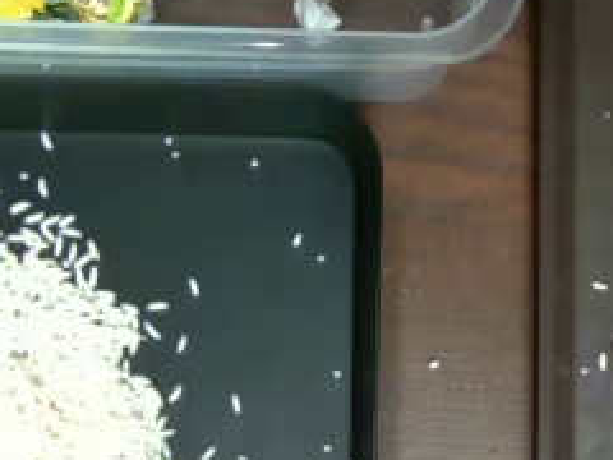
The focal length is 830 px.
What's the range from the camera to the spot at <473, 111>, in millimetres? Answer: 282 mm
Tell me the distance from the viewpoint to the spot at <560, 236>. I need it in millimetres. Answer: 274 mm
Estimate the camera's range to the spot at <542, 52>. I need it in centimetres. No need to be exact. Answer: 28 cm
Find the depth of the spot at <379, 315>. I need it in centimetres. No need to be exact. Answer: 28 cm
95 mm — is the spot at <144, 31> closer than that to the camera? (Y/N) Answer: N
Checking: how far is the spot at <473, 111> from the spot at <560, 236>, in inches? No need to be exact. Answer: 2 in
